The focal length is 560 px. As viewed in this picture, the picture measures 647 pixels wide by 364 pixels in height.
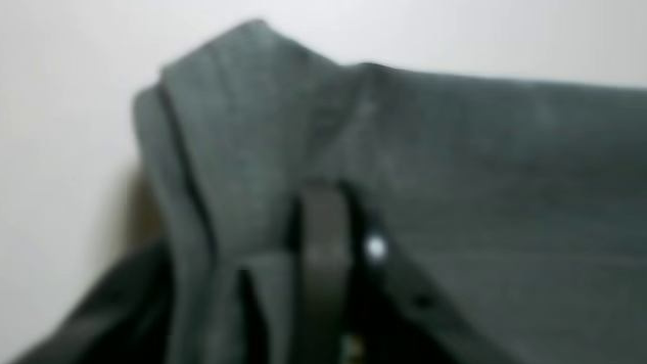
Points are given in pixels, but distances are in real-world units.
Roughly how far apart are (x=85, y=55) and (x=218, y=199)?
0.038 metres

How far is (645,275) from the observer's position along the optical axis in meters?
0.129

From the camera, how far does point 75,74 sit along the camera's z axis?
105 millimetres

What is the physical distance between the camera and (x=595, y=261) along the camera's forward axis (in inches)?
5.01

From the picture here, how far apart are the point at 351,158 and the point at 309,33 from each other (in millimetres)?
26

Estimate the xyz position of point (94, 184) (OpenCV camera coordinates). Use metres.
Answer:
(-0.044, 0.000, 0.104)

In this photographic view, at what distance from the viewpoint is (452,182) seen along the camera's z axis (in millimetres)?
117

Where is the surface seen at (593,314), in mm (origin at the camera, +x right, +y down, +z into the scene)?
(58, 29, 124)

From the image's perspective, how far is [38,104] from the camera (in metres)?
0.103

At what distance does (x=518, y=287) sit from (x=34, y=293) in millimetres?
100

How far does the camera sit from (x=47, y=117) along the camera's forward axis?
0.104 metres

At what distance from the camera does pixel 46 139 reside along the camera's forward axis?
4.07 inches

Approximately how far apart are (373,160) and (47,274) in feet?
0.222

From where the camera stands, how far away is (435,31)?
11.8cm

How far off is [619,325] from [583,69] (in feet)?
0.182

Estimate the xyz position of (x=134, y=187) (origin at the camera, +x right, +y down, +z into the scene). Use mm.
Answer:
(-37, 1, 105)

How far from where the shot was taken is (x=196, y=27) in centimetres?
11.0
